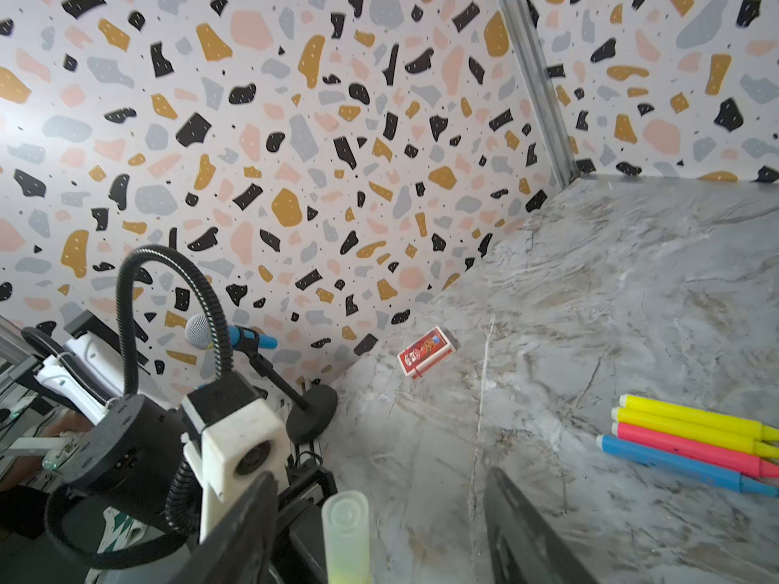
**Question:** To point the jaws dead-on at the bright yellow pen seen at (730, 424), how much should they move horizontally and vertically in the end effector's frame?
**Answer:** Right by 30.1 cm and down by 13.2 cm.

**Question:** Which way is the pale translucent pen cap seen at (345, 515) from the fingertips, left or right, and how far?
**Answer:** Left by 1.0 cm.

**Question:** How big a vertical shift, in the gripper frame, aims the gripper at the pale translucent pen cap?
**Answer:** Down by 2.5 cm.

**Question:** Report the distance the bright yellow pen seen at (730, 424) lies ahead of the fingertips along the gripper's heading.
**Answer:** About 14.3 cm.

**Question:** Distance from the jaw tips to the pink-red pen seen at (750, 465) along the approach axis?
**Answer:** About 11.3 cm.

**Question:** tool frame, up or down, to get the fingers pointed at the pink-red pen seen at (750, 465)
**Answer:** Down.

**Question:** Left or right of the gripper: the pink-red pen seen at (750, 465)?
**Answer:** Right.

